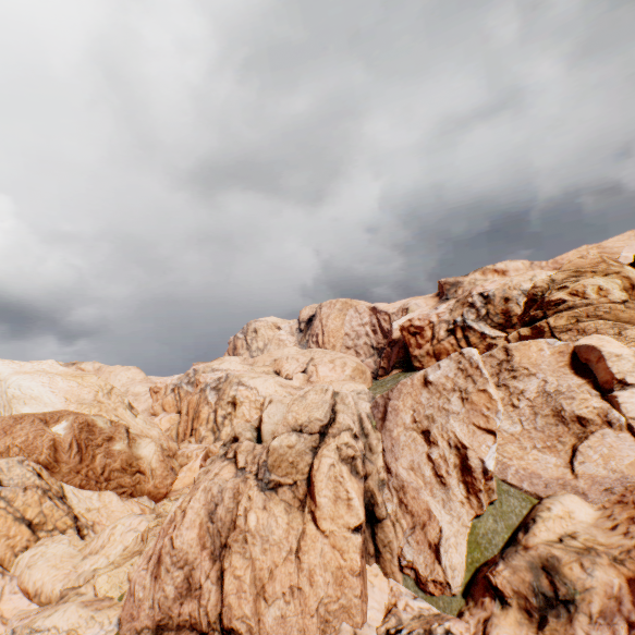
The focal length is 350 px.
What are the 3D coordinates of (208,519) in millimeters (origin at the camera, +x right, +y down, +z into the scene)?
(-4681, 8704, 14639)

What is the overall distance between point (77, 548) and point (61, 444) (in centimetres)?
1143

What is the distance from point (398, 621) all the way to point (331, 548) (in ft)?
9.15

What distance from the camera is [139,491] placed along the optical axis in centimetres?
3825

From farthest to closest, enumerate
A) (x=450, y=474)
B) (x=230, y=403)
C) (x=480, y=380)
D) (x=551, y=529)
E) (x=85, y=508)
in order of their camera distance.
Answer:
(x=230, y=403) → (x=85, y=508) → (x=480, y=380) → (x=450, y=474) → (x=551, y=529)

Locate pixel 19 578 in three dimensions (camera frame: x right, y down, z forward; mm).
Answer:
(-20240, 17808, 22854)

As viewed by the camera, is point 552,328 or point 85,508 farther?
point 85,508

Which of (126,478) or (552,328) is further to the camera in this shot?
(126,478)

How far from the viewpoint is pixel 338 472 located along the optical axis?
13.3m

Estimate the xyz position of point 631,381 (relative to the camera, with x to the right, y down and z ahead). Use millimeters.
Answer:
(11417, 2396, 12761)

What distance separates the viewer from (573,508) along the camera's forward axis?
11.1 m

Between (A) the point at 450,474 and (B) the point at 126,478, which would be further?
(B) the point at 126,478

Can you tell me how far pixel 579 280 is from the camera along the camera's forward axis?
17179 mm

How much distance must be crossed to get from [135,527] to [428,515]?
22895 millimetres

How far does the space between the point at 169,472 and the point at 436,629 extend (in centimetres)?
4119

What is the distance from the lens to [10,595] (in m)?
22.0

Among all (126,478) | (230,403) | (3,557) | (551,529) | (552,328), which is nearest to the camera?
(551,529)

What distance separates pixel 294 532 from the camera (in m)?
12.9

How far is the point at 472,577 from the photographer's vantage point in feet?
36.8

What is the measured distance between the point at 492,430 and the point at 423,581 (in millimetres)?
5654

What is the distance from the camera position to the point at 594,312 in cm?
1645

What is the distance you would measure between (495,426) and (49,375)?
2086 inches

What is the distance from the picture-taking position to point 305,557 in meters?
12.2
